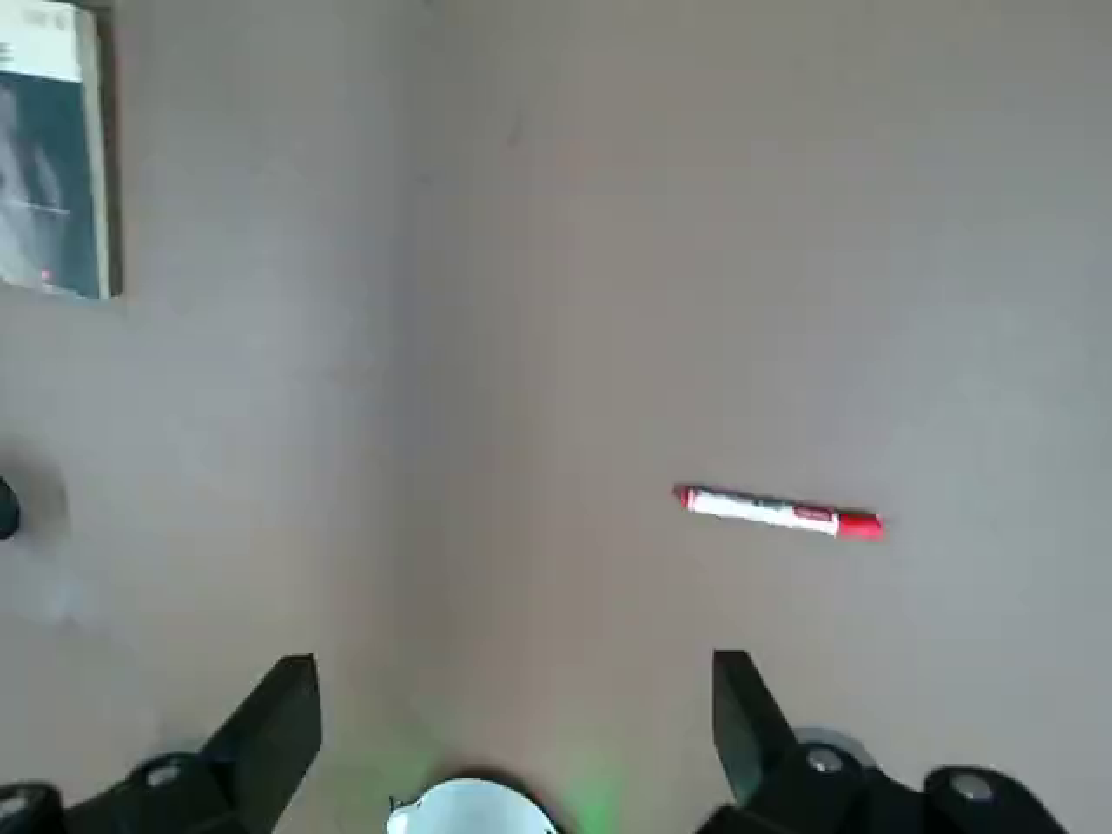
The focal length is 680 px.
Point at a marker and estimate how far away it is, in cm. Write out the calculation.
Pixel: (697, 499)
Opposite edges: (675, 496), (881, 529)
Span in pixels = sqrt((881 - 675)^2 + (529 - 496)^2) = 209 px
Actual span ≈ 15.0 cm
Depth = focal length * actual span / span in pixels = 680 * 15.0 / 209 = 48.8 cm
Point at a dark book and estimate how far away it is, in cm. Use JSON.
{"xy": [56, 235], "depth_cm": 52.8}
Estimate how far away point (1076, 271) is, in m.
0.424
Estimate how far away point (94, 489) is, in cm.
61.2
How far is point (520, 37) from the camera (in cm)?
44.2
